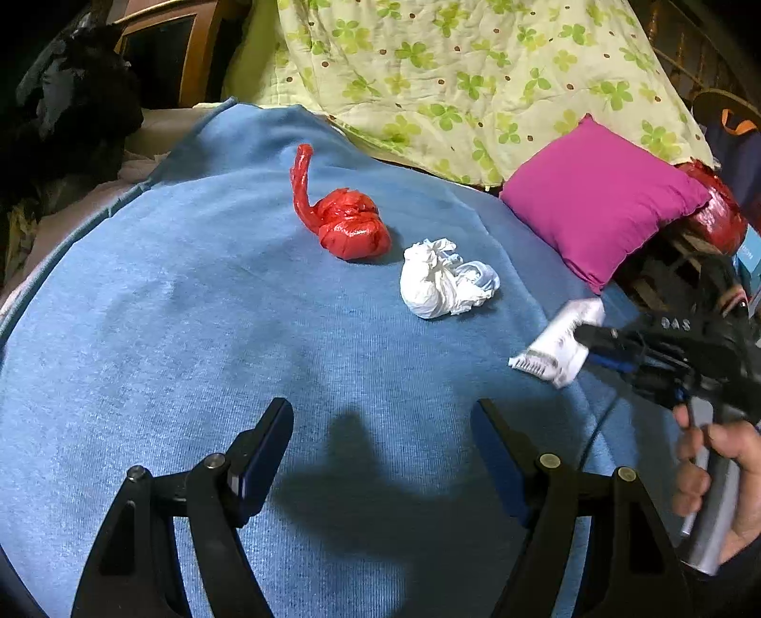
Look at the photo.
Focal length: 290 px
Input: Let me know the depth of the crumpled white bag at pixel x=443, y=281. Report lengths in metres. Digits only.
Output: 0.213
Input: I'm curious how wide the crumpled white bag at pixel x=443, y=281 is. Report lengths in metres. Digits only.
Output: 0.060
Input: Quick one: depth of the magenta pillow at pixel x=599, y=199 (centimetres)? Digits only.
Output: 38.2
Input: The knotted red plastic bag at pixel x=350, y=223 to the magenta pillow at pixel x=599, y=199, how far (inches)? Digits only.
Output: 18.5
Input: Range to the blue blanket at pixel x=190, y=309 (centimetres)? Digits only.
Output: 17.0
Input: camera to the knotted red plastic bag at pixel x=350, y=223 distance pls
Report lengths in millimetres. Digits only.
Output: 237
